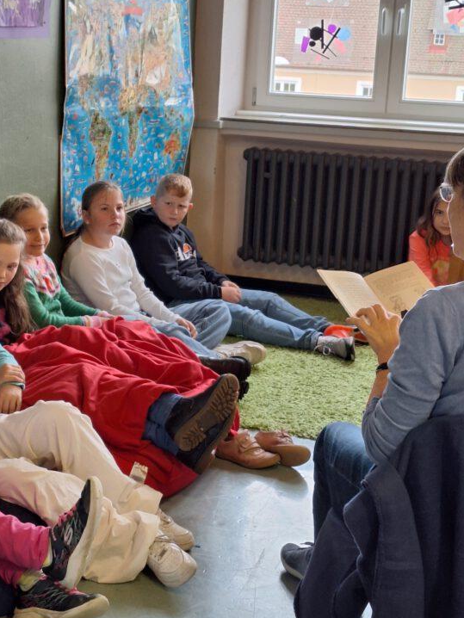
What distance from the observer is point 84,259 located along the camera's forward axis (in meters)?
3.25

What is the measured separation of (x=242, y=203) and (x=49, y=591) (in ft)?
10.1

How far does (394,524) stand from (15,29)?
81.6 inches

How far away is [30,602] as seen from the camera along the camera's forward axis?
191cm

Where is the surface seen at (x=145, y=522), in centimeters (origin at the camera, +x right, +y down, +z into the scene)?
(-20, 49, 213)

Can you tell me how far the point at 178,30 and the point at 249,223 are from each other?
1.05 metres

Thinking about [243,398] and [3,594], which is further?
[243,398]

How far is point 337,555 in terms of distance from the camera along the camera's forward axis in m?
1.61

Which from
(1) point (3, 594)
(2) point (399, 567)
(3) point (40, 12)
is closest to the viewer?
(2) point (399, 567)

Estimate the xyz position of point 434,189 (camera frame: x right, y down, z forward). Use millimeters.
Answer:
(969, -572, 4416)

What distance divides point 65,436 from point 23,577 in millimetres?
375

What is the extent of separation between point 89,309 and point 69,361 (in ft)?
1.54

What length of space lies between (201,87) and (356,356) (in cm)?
163

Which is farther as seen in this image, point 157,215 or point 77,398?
point 157,215

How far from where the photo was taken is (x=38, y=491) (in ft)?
6.68

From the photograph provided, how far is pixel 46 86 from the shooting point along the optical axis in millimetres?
3048

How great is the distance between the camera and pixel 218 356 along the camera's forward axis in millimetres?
3177

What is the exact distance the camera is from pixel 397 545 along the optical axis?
1.36 metres

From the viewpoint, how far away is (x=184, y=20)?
4.21 m

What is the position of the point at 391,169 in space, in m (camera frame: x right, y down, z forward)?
(0.77, -0.67, 4.45)

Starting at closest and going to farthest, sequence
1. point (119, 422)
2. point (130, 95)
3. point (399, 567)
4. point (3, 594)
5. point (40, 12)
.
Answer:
point (399, 567) → point (3, 594) → point (119, 422) → point (40, 12) → point (130, 95)

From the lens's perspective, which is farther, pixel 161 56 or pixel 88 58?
pixel 161 56

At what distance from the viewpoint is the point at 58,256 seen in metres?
3.34
